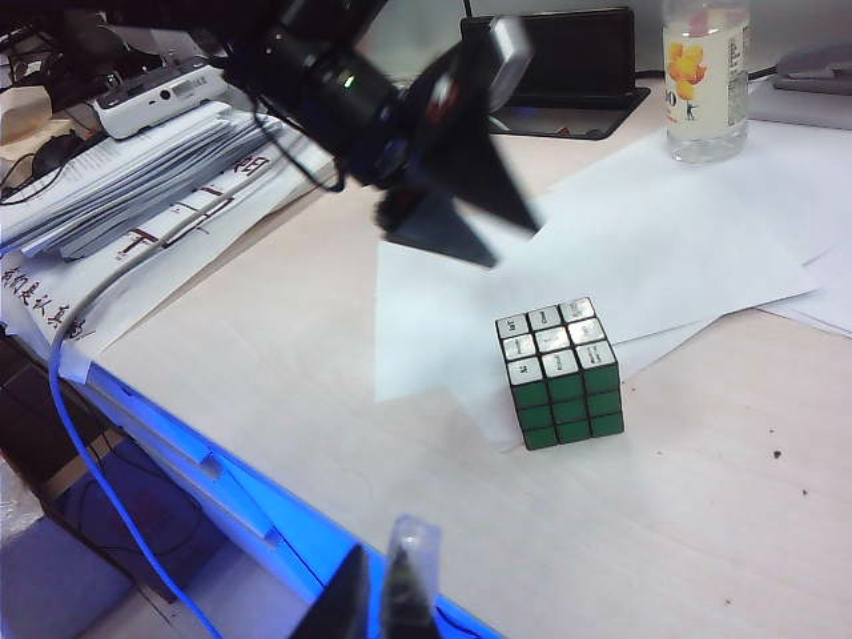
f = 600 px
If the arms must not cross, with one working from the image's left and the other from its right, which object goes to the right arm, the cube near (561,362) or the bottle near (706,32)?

The bottle

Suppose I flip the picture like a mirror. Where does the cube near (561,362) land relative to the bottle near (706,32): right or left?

Right

